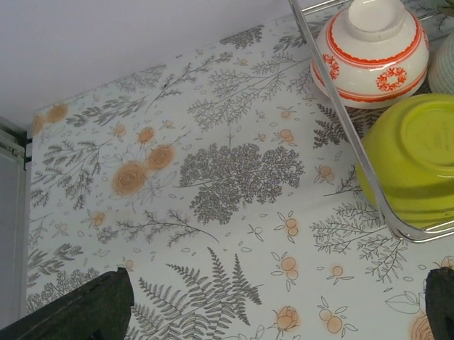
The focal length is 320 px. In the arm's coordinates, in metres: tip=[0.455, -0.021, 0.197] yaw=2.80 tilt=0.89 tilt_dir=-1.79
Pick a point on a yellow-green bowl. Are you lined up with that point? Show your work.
Yellow-green bowl: at (435, 141)
Going straight down, the gripper lands at: (312, 309)
Error right in the image: about 0.097 m
Error up in the image: about 0.106 m
Image right, in the arm's axes = (cos(yaw), sin(yaw)) = (cos(2.80), sin(2.80)) = (-0.942, 0.335)
Image up, in the arm's axes = (-sin(yaw), cos(yaw)) = (-0.335, -0.942)
Move = error right * image right + error up * image up = 0.097 * (-0.942, 0.335) + 0.106 * (-0.335, -0.942) = (-0.127, -0.067) m
Goal = tip + move = (0.455, -0.021) + (-0.127, -0.067) = (0.328, -0.088) m
Distance to move = sqrt((-0.127)^2 + (-0.067)^2) = 0.144 m
Lined up (within 0.02 m)? 0.144 >= 0.02, so no
